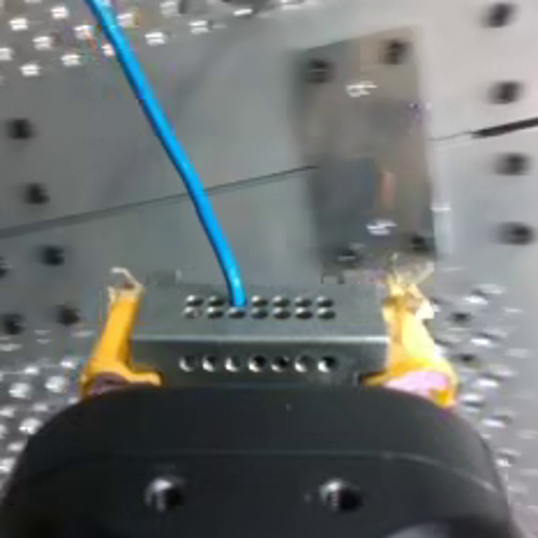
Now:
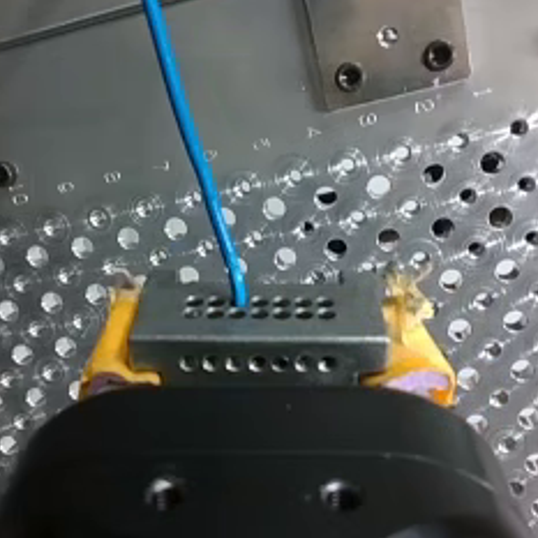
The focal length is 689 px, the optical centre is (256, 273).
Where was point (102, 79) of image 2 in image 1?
[155, 246]
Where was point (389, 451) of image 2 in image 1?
on the gripper
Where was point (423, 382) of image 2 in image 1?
on the gripper
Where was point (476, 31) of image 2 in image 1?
[450, 224]
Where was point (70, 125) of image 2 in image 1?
hidden
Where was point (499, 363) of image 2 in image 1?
hidden
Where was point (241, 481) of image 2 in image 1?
on the gripper
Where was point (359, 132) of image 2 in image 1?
hidden
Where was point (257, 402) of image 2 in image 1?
on the gripper
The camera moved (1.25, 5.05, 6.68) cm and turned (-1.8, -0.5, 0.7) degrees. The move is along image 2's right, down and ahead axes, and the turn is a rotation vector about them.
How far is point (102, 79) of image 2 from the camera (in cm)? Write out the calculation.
Same point in image 1: (155, 246)
Lens distortion: small
Corrected for the turn = (155, 246) rotated by (1.8, 0.5, -0.7) degrees = (161, 226)
Parallax in y = 226 - 79 = 147 px
Pixels from centre = 226 - 273 = -47 px
Depth = (focal length * move down - pixels from centre * move ahead) / parallax = (689 * 5.05 - (-47) * 6.68) / 147 = (3479.45 - (-313.96)) / 147 = 3793.41 / 147 = 25.8 cm
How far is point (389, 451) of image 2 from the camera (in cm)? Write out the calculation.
Same point in image 1: it moves with the camera, so can't triangulate
Depth by eye ~ 7.9 cm
